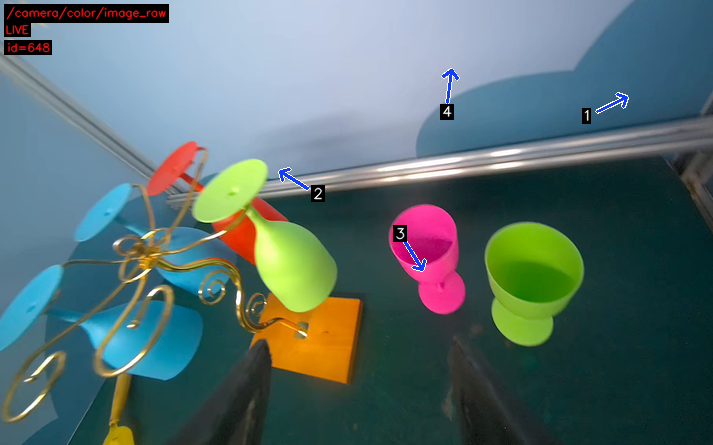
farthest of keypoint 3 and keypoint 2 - Keypoint 2
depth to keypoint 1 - 37.5 centimeters
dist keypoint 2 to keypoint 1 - 68.2 centimeters
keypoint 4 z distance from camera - 39.7 centimeters
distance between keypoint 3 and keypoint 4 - 28.6 centimeters
